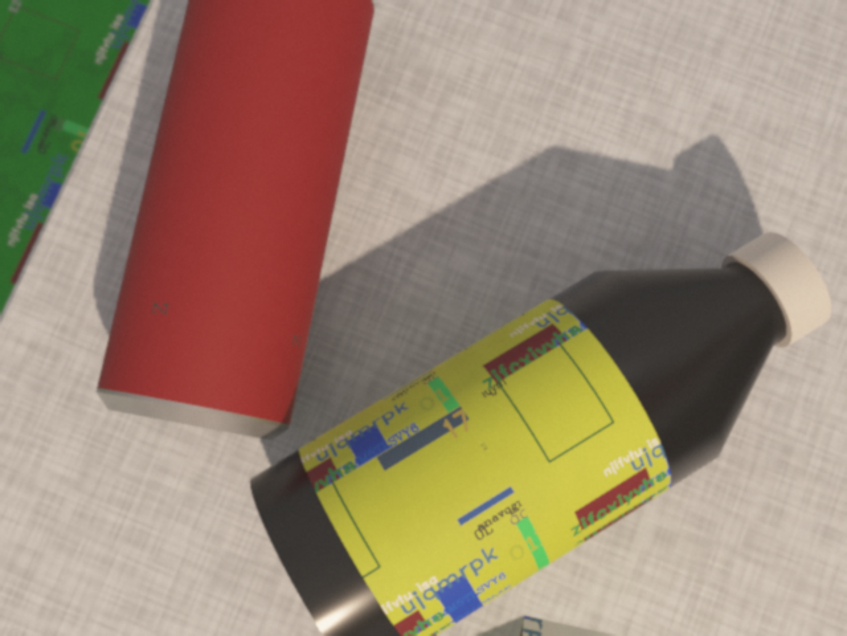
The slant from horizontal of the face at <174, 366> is 3 degrees.
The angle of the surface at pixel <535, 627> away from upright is 47 degrees.
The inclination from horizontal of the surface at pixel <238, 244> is 17 degrees.
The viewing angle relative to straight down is 9 degrees.
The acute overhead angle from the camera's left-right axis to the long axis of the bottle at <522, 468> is 31 degrees.
